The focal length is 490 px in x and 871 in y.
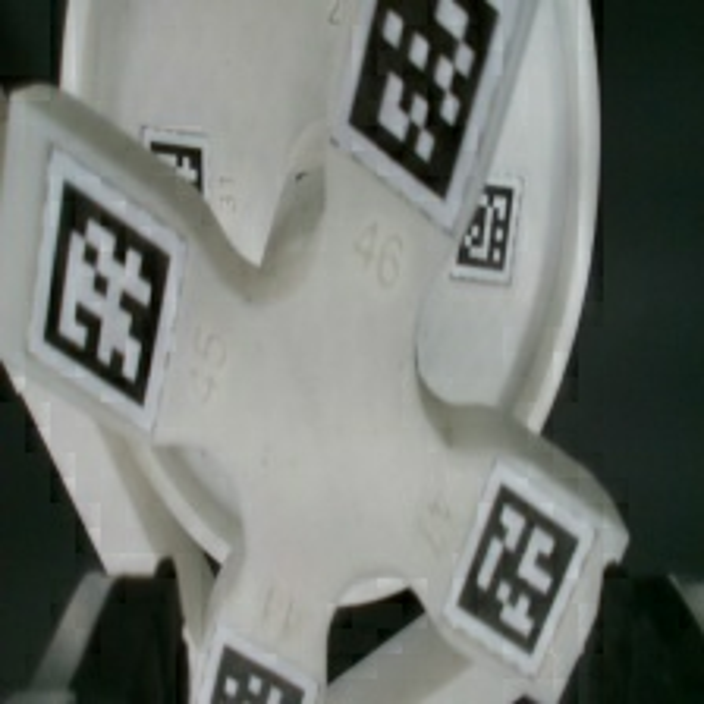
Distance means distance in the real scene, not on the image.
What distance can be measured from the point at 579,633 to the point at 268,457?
0.240 ft

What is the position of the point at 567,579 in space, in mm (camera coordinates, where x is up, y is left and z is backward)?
(-29, -46, -109)

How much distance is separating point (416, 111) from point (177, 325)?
5.0cm

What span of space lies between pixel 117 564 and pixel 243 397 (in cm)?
14.2

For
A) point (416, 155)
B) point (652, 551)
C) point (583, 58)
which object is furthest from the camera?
point (652, 551)

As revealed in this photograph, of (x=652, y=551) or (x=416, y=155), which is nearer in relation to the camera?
(x=416, y=155)

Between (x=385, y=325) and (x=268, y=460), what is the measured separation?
0.095 ft

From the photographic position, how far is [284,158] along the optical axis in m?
0.197

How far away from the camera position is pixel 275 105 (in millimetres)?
192

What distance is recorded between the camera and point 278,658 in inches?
4.49

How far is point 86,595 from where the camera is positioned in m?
0.072

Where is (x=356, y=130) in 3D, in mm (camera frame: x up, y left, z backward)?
(21, 0, -87)

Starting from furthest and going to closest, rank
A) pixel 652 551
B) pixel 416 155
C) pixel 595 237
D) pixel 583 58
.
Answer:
pixel 652 551 > pixel 595 237 > pixel 583 58 > pixel 416 155

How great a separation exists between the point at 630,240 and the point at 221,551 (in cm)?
19.7

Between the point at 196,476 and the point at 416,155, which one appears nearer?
the point at 416,155

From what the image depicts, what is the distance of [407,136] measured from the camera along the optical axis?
0.285 ft

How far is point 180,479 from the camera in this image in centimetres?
22.3

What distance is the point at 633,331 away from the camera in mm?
223

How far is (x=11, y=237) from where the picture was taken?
91mm

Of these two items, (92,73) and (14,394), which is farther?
(14,394)

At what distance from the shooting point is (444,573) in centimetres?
10.9

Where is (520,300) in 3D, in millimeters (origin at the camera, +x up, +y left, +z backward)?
(11, -70, -212)
